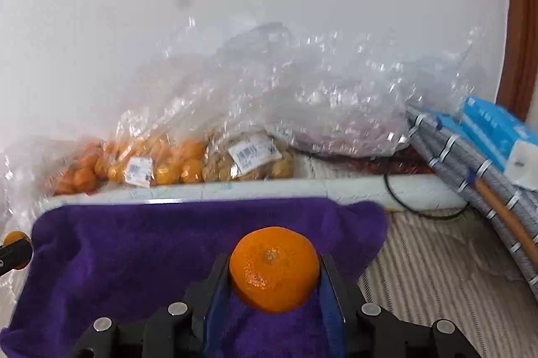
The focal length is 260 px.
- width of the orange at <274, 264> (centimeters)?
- My estimate is 3.8 cm.
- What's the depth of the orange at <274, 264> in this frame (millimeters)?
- Depth: 102 mm.
